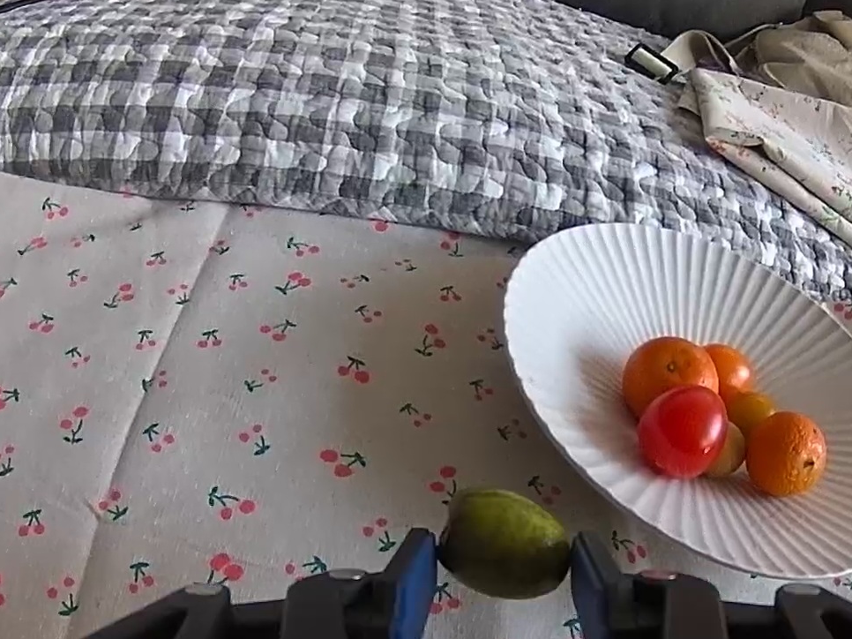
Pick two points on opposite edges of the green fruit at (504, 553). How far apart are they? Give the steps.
True size ≈ 2.5 cm
Opposite edges: (498, 598), (513, 491)
Size in pixels = √((513 − 498)² + (598 − 491)²) = 108 px
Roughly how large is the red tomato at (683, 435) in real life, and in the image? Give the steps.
True size ≈ 3.7 cm
Opposite edges: (683, 386), (683, 479)
Size in pixels = 479 − 386 = 93 px
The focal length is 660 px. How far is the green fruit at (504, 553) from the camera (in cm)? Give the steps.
Depth = focal length × true size ÷ size in pixels = 660 × 2.5 ÷ 108 = 15.3 cm
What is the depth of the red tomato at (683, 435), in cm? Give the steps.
Depth = focal length × true size ÷ size in pixels = 660 × 3.7 ÷ 93 = 26.3 cm
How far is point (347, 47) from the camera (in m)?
0.369
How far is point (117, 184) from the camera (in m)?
0.317
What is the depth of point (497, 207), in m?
0.360
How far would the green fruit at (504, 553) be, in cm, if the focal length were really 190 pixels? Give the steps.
Depth = focal length × true size ÷ size in pixels = 190 × 2.5 ÷ 108 = 4.4 cm
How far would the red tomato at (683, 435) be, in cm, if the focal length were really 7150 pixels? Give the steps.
Depth = focal length × true size ÷ size in pixels = 7150 × 3.7 ÷ 93 = 284.5 cm
